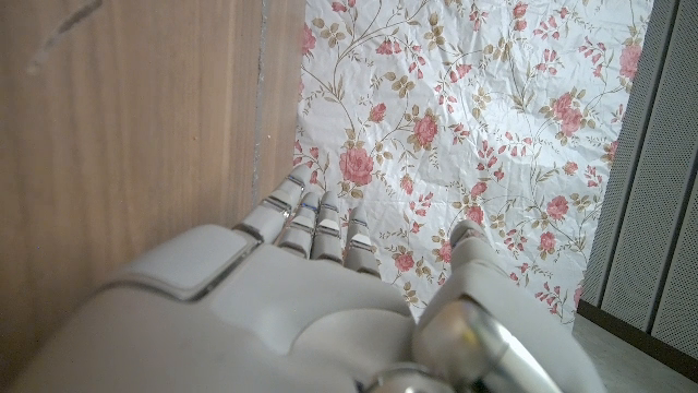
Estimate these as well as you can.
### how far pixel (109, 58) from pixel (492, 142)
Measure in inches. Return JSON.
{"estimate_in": 25.7}

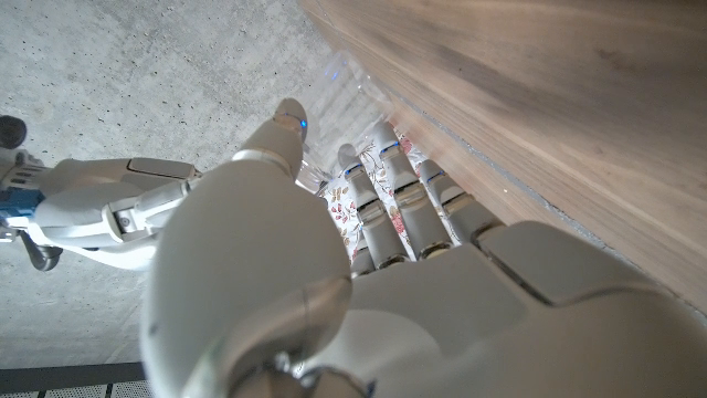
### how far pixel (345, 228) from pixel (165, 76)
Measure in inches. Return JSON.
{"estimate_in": 22.1}

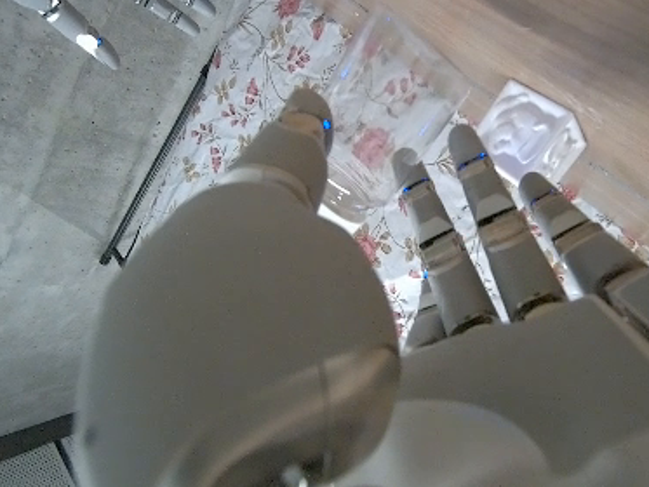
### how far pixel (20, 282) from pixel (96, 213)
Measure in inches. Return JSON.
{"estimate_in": 9.3}

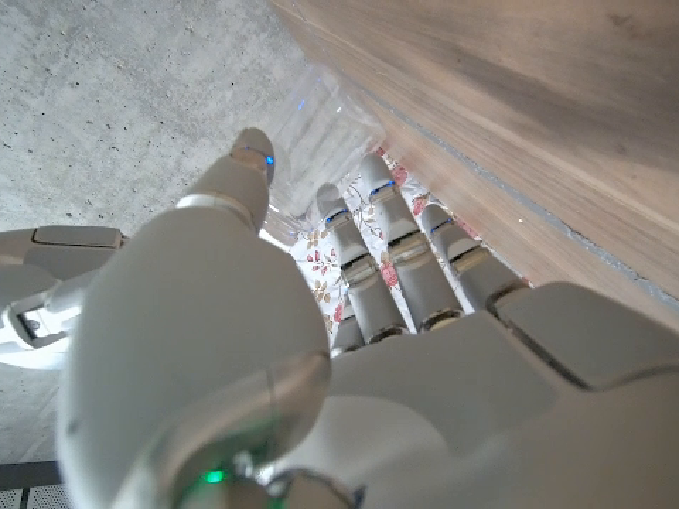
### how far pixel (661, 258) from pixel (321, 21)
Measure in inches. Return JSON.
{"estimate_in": 15.0}

